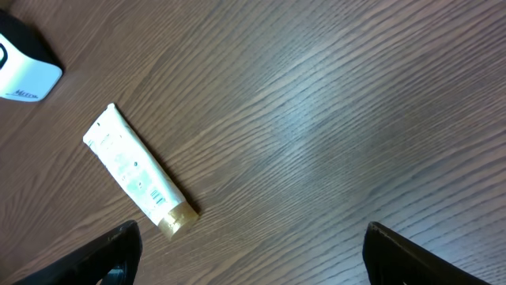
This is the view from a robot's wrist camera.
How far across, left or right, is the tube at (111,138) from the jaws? left 8 inches
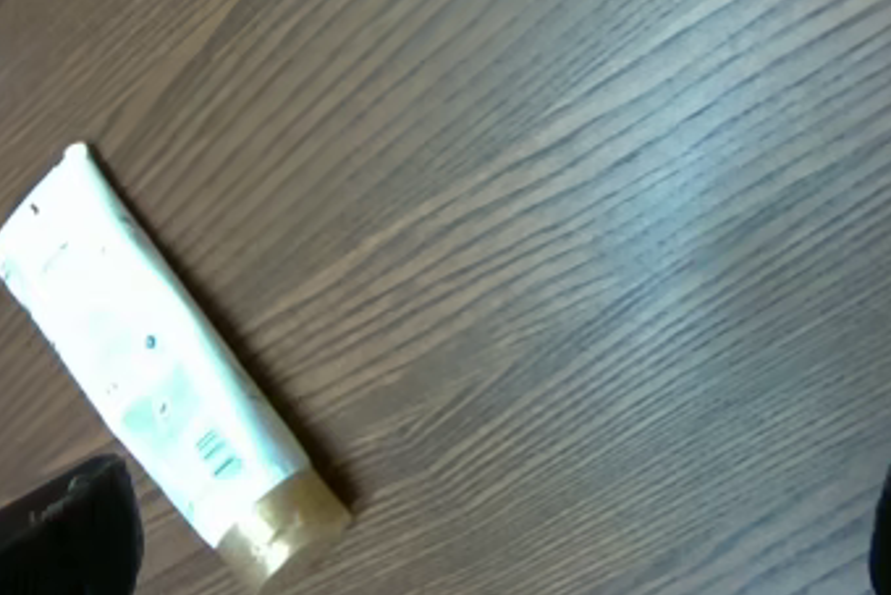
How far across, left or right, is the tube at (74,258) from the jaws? left 8 inches
